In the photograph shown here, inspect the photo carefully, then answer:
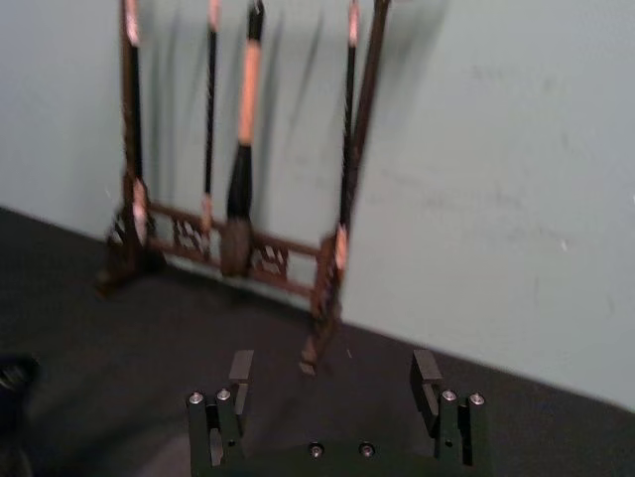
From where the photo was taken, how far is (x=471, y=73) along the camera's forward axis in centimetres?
33.3

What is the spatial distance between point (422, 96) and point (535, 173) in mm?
120

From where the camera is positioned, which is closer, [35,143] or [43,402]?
[43,402]

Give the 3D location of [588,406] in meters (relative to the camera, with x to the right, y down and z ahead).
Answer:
(0.260, 0.159, 0.367)

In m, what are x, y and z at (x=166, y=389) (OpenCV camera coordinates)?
(-0.127, 0.128, 0.332)

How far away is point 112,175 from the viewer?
1.738ft

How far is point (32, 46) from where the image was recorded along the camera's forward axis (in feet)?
1.672

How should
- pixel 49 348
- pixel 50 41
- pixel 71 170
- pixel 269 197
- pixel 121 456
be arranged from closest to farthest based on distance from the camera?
pixel 121 456 < pixel 49 348 < pixel 269 197 < pixel 50 41 < pixel 71 170

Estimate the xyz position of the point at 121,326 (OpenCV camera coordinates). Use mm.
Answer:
(-199, 90, 400)

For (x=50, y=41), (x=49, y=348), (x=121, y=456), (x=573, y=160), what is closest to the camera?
(x=121, y=456)

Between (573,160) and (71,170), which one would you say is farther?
(71,170)

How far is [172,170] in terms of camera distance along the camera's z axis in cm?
48.7

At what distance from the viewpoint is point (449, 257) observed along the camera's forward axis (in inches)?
15.38

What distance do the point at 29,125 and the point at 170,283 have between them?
327 mm

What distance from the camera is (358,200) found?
407mm

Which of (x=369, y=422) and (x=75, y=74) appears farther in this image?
(x=75, y=74)

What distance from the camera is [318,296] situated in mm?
377

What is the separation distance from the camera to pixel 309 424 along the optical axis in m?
0.316

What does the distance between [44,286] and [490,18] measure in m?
0.526

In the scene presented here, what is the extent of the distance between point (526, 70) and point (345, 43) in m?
0.158

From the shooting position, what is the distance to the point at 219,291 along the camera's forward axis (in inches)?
19.04

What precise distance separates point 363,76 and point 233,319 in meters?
0.282

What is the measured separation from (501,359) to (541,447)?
96mm
